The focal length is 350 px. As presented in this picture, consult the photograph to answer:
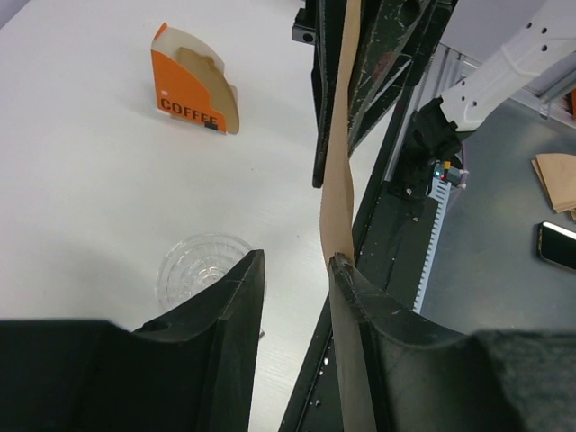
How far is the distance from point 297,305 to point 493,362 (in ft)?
1.78

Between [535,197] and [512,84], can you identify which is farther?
[535,197]

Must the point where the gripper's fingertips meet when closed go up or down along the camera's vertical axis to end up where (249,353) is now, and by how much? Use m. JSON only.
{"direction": "down", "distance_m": 0.023}

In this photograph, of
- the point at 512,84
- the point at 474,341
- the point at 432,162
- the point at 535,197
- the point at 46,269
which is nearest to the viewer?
the point at 474,341

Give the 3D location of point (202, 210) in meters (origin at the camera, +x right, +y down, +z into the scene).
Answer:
(-0.149, -0.011, 0.577)

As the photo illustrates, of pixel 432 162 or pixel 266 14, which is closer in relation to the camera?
pixel 432 162

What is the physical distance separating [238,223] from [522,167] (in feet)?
1.97

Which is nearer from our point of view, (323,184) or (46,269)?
(323,184)

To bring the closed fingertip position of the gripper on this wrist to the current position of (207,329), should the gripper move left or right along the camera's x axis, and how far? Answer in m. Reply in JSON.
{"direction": "left", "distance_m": 0.018}

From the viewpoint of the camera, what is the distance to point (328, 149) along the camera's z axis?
6.37 inches

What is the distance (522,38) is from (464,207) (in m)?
0.32

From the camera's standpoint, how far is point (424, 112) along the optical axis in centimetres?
56.8

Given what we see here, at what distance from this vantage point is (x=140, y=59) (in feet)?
2.11

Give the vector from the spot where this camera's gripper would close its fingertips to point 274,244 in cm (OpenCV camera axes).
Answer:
(-3.2, 2.7, 43.3)

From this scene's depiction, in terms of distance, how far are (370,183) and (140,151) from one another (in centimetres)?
40.8

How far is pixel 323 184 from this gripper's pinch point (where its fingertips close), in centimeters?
4.2

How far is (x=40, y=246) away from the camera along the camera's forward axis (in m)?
0.52

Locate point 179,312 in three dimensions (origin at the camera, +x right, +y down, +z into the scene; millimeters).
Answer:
(-27, 23, 84)

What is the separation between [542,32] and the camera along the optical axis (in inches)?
16.09

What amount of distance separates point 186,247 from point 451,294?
47.1 centimetres

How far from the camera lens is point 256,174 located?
0.61m

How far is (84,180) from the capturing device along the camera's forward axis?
55.6 cm

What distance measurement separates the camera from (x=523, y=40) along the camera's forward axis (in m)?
0.43

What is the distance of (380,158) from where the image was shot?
2.214 feet

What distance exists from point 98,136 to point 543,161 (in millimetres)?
859

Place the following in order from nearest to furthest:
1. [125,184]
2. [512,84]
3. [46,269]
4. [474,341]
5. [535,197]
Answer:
[474,341] → [512,84] → [46,269] → [125,184] → [535,197]

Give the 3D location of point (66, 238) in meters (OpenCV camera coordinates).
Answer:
(-0.341, 0.034, 0.524)
